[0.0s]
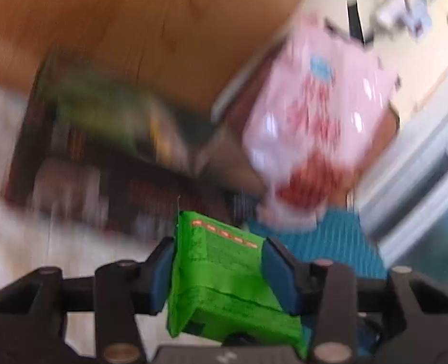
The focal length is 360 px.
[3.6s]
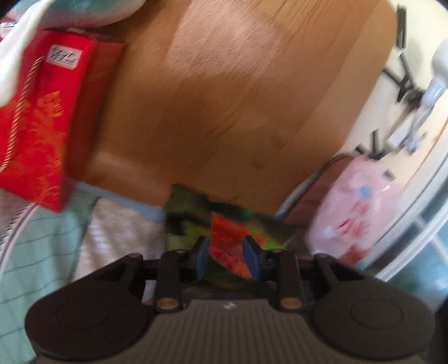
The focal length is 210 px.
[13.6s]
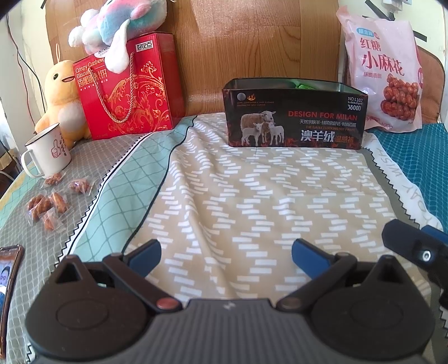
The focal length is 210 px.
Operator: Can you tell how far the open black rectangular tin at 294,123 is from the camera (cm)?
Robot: 25.1 centimeters
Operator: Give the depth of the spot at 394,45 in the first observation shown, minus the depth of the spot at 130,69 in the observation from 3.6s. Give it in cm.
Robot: 30.3 centimeters
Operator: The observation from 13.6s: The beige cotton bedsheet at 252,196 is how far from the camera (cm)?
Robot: 20.2 centimeters
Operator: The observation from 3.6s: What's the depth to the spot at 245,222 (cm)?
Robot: 24.5 centimeters
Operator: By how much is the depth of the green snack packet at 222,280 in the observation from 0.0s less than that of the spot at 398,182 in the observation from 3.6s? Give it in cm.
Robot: 14.3 centimeters
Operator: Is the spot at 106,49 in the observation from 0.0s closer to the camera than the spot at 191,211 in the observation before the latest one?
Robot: No
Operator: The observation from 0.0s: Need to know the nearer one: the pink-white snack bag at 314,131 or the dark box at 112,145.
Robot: The dark box
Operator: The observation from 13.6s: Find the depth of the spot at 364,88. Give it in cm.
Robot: 26.4 centimeters
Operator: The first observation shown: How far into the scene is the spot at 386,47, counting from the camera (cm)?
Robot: 50.2 centimeters
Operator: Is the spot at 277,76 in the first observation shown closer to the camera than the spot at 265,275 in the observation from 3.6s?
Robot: No
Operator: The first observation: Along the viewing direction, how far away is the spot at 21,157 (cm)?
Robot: 19.5 centimeters
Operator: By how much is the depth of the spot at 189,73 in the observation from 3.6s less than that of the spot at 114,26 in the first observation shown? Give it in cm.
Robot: 12.8 centimeters
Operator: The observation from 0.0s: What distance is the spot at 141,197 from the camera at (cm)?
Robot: 24.4 centimeters
